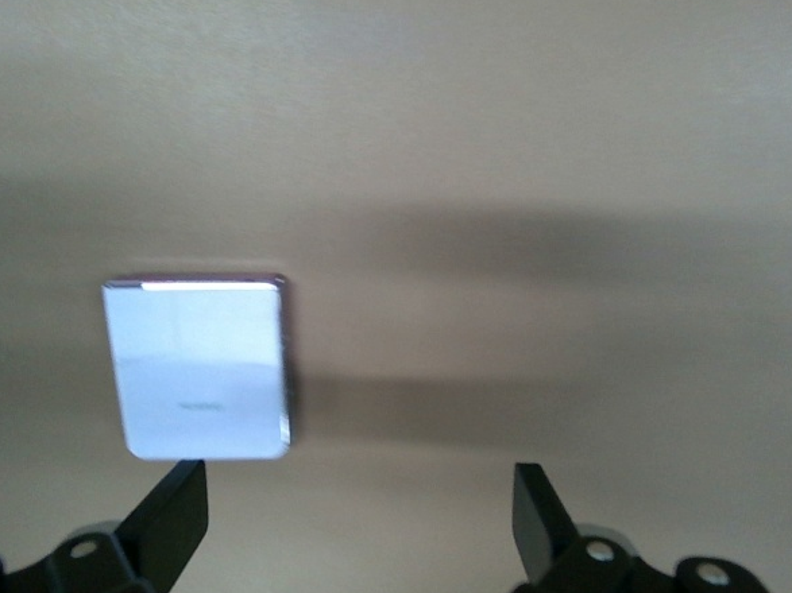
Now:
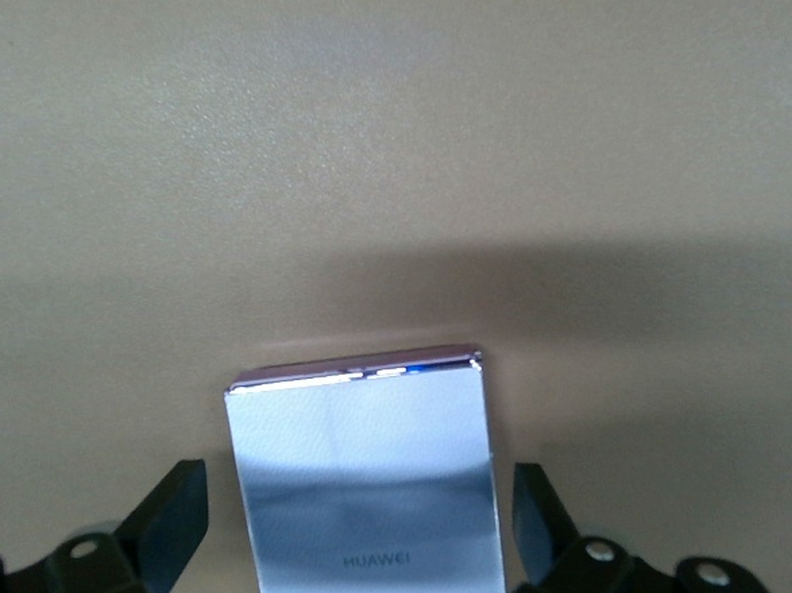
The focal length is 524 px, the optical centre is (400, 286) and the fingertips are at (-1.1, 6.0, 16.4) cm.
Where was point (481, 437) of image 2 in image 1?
[274, 335]
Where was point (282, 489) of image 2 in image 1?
[140, 355]
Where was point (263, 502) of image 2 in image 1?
[127, 362]
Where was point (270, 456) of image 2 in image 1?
[133, 332]
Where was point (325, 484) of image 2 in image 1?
[170, 355]
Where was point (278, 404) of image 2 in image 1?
[142, 300]
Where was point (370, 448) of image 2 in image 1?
[202, 335]
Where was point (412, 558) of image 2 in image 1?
[225, 408]
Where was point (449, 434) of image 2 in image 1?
[253, 331]
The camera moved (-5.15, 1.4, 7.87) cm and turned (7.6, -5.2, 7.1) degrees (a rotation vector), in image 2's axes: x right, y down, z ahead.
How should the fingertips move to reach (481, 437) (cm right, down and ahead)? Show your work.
Match in image 1: (274, 335)
Lens distortion: small
Corrected for the turn = (274, 335) rotated by (-7.6, 5.2, -7.1) degrees = (332, 417)
Disparity in x = 332 - 481 = -149 px
Pixels from centre = 332 - 400 = -68 px
Depth = (focal length * move right - pixels from centre * move ahead) / disparity = (524 * (-5.15) - (-68) * 7.87) / (-149) = (-2698.6 - (-535.16)) / (-149) = -2163.44 / (-149) = 14.5 cm
Right of the camera = (x - centre x) * depth / focal length = (481 - 400) * 14.5 / 524 = 2.2 cm
Down from the camera = (y - centre y) * depth / focal length = (437 - 286) * 14.5 / 524 = 4.2 cm
From the fingertips = (right, down, depth) - fingertips = (2.2, 4.2, 14.5) - (-1.1, 6.0, 16.4) = (3.3, -1.8, -1.9) cm
Between the fingers? no
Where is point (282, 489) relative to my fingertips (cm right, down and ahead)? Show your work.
Match in image 1: (140, 355)
Lens distortion: small
Corrected for the turn = (140, 355) rotated by (-7.6, 5.2, -7.1) degrees = (205, 452)
Disparity in x = 205 - 282 = -77 px
Pixels from centre = 205 - 400 = -195 px
Depth = (focal length * move right - pixels from centre * move ahead) / disparity = (524 * (-5.15) - (-195) * 7.87) / (-77) = (-2698.6 - (-1534.65)) / (-77) = -1163.95 / (-77) = 15.1 cm
Right of the camera = (x - centre x) * depth / focal length = (282 - 400) * 15.1 / 524 = -3.4 cm
Down from the camera = (y - centre y) * depth / focal length = (489 - 286) * 15.1 / 524 = 5.8 cm
From the fingertips = (right, down, depth) - fingertips = (-3.4, 5.8, 15.1) - (-1.1, 6.0, 16.4) = (-2.3, -0.2, -1.3) cm
Between the fingers? maybe
